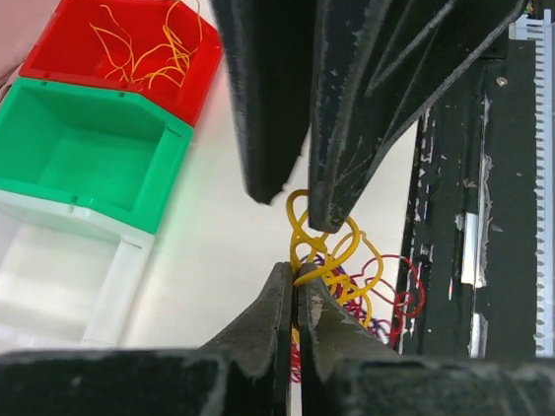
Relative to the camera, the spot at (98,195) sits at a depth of 472 millimetres.
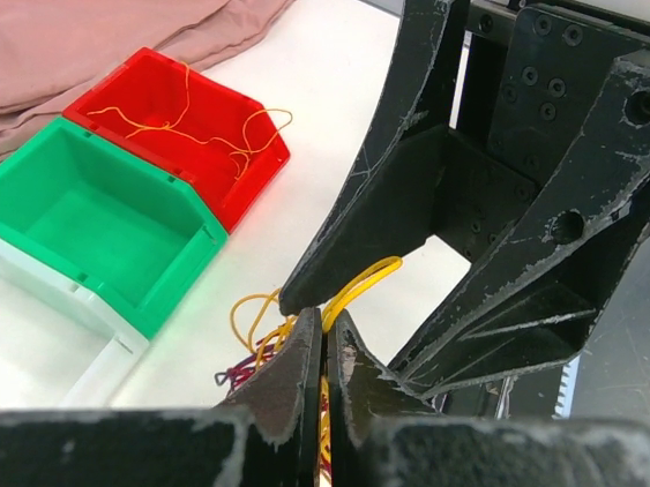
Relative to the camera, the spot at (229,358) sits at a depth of 442 millimetres.
